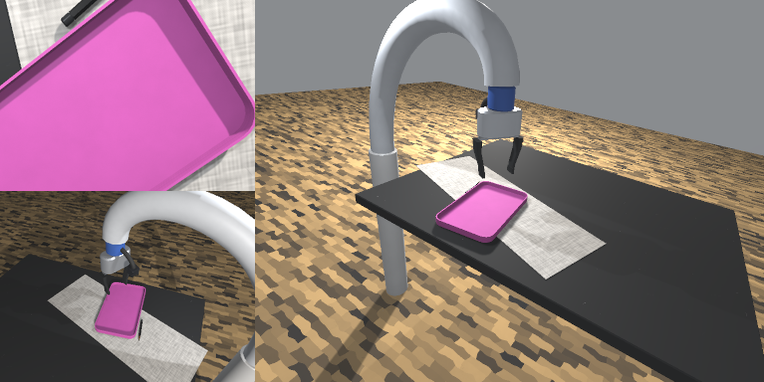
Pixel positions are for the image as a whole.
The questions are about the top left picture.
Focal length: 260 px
1. What's the depth to the tray at pixel 96,122?
Around 21.9 centimetres.
2. What's the depth to the surface at 203,9?
Around 22.6 centimetres.
3. What's the depth to the surface at 64,112?
Around 21.4 centimetres.
4. What's the depth to the surface at 34,30?
Around 20.8 centimetres.
5. What's the depth to the surface at 144,180?
Around 22.9 centimetres.
6. What's the depth to the surface at 197,73?
Around 22.7 centimetres.
7. How far is the surface at 16,26 away from the tray at pixel 96,122?
It comes to 10.1 centimetres.
8. how far away is the surface at 175,136 from the camera in this shot
That's 23.0 centimetres.
